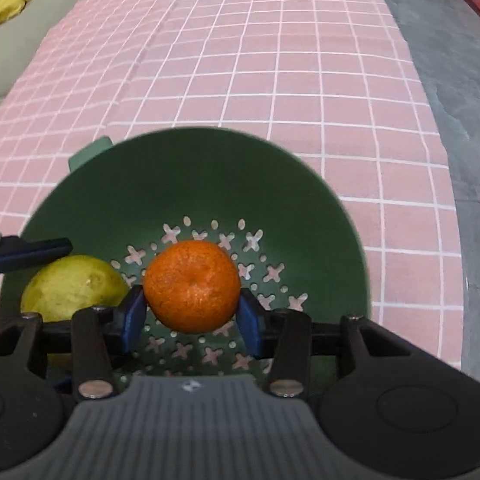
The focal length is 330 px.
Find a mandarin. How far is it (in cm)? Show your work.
Position in the image: (191, 281)
Endpoints: (168, 247), (217, 327)
Apparent span = √((217 − 168)² + (327 − 247)²) = 94 px
True span ≈ 3.9 cm
Depth = focal length × true span / apparent span = 330 × 3.9 / 94 = 13.7 cm
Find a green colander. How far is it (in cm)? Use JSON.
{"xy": [135, 197], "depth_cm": 21.2}
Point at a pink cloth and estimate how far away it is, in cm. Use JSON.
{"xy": [289, 50], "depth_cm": 32.2}
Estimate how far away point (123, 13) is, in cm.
50.8
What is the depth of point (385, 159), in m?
0.226
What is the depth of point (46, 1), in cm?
74.6
